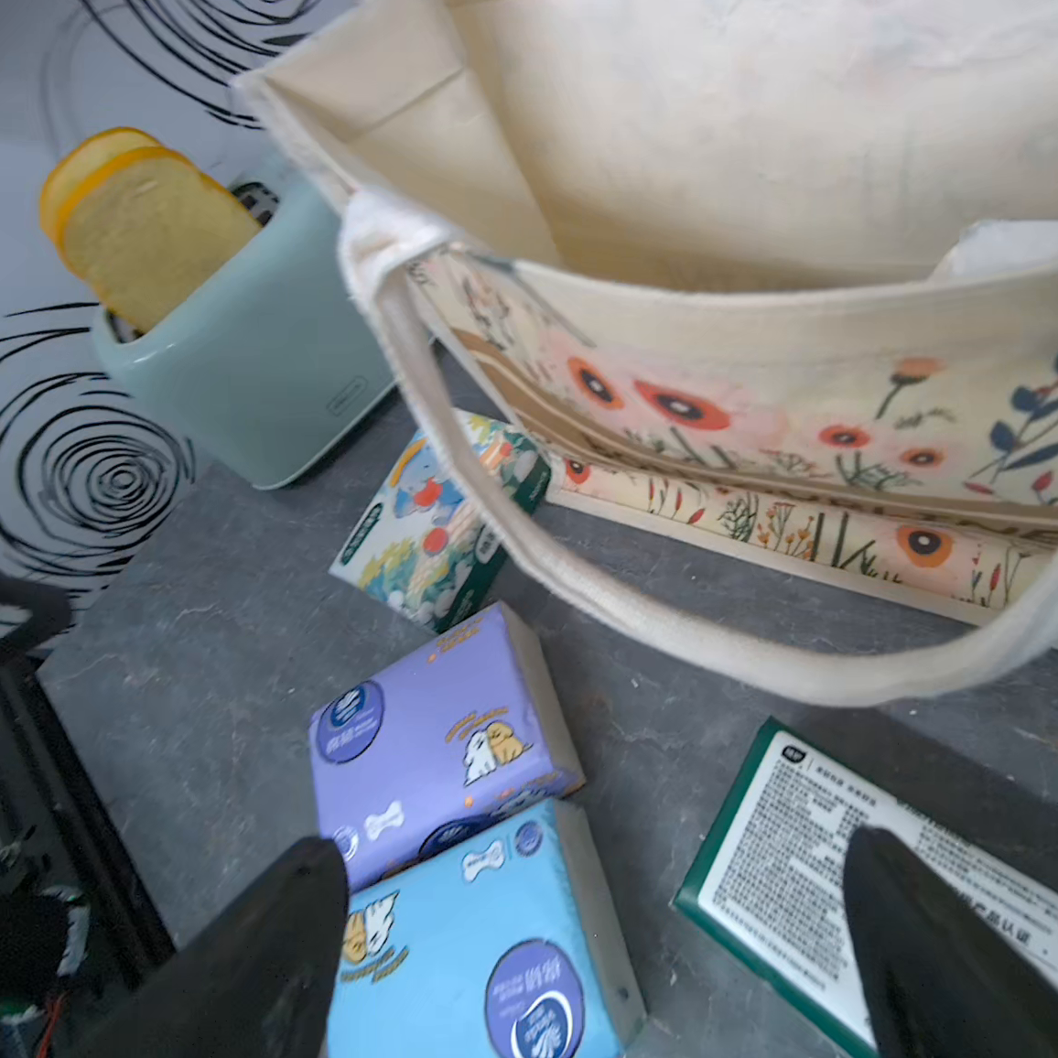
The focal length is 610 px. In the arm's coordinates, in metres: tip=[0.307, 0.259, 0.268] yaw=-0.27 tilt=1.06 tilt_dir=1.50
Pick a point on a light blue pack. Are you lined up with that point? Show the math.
Light blue pack: at (486, 961)
Going straight down, the gripper lands at: (751, 903)
Error right in the picture ≈ -0.121 m
Error up in the picture ≈ -0.022 m
Picture right, in the arm's axes = (cos(yaw), sin(yaw)) = (cos(-0.27), sin(-0.27)) = (0.964, -0.267)
Picture up, in the arm's axes = (-sin(yaw), cos(yaw)) = (0.267, 0.964)
Move = error right × picture right + error up × picture up = -0.121 × (0.964, -0.267) + (-0.022) × (0.267, 0.964) = (-0.123, 0.011) m
New position = tip + move = (0.307, 0.259) + (-0.123, 0.011) = (0.184, 0.270) m
Length of the move = √((-0.123)² + 0.011²) = 0.123 m
Lined up (within 0.02 m)? 0.123 ≥ 0.02, so no
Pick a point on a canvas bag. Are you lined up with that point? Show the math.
Canvas bag: at (656, 179)
Going straight down, the gripper lands at: (751, 903)
Error right in the picture ≈ 0.007 m (measured in the arm's xy plane; from this camera angle, the point appears left of the landing spot)
Error up in the picture ≈ 0.254 m
Picture right, in the arm's axes = (cos(yaw), sin(yaw)) = (cos(-0.27), sin(-0.27)) = (0.964, -0.267)
Picture up, in the arm's axes = (-sin(yaw), cos(yaw)) = (0.267, 0.964)
Move = error right × picture right + error up × picture up = 0.007 × (0.964, -0.267) + 0.254 × (0.267, 0.964) = (0.075, 0.243) m
New position = tip + move = (0.307, 0.259) + (0.075, 0.243) = (0.382, 0.502) m
Length of the move = √(0.075² + 0.243²) = 0.254 m
Lined up (within 0.02 m)? 0.254 ≥ 0.02, so no
